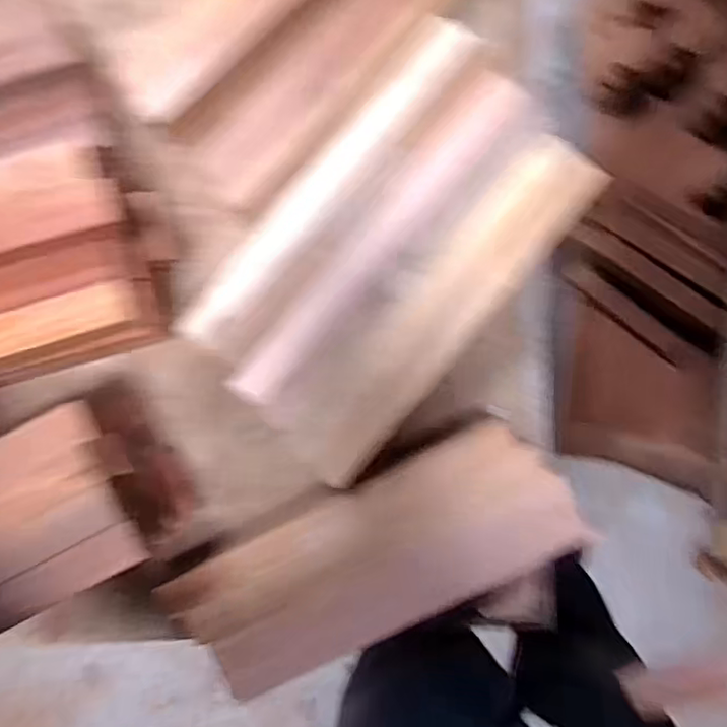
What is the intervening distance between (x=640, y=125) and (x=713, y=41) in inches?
6.15

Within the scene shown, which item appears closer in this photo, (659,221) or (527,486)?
(527,486)

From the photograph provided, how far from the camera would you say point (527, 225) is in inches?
18.70

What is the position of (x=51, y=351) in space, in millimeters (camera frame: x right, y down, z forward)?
(-228, -9, 439)

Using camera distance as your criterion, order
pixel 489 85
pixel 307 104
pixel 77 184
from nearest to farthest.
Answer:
1. pixel 77 184
2. pixel 489 85
3. pixel 307 104

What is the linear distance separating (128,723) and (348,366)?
4.056 feet

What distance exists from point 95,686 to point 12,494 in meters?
1.137

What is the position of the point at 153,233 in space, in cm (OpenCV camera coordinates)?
(-18.0, -11.2, 51.7)

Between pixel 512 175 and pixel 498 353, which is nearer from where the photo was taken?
pixel 512 175

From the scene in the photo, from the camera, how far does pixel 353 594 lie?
50.7 centimetres

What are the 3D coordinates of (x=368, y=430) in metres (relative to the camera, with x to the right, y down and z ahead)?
(0.004, 0.053, 0.477)

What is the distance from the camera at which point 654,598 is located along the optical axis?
48.11 inches

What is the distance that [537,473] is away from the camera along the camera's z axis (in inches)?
19.94

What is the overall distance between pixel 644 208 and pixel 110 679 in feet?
4.742

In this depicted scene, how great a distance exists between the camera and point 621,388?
1.055 metres

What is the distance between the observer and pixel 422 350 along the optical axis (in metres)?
0.481

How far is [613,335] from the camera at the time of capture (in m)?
1.053

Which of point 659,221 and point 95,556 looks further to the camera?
point 659,221

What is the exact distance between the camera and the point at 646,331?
1.006 meters

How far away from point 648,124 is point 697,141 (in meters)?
0.090

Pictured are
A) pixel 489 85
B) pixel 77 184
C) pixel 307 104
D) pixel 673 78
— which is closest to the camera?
pixel 77 184

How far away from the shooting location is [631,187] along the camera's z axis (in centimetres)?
109.8

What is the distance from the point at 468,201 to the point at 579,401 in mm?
750
